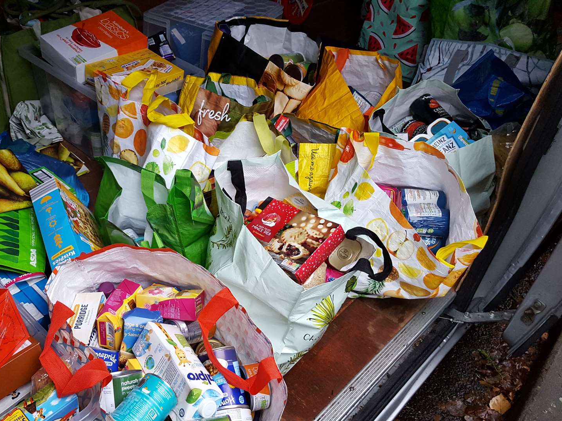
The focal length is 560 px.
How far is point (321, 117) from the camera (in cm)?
136.8
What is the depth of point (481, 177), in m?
1.174
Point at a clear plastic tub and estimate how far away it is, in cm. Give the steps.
Position in the image: (72, 99)
Edges: (38, 92), (176, 99)
Apparent span = sqrt((176 - 38)**2 + (99 - 92)**2) = 138 px
Physical span ~ 39.9 cm
Depth = focal length * physical span / apparent span = 560 * 39.9 / 138 = 161.9 cm
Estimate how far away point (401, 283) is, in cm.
112.2
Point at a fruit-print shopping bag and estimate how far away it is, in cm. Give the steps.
Position in the image: (390, 220)
Edges: (350, 129), (449, 289)
Apparent span = sqrt((449 - 350)**2 + (289 - 129)**2) = 188 px
Physical span ~ 37.4 cm
Depth = focal length * physical span / apparent span = 560 * 37.4 / 188 = 111.4 cm
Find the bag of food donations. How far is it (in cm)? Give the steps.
Position in the image: (287, 249)
Edges: (239, 160), (317, 341)
Apparent span = sqrt((317 - 239)**2 + (341 - 160)**2) = 197 px
Physical span ~ 36.2 cm
Depth = focal length * physical span / apparent span = 560 * 36.2 / 197 = 102.9 cm
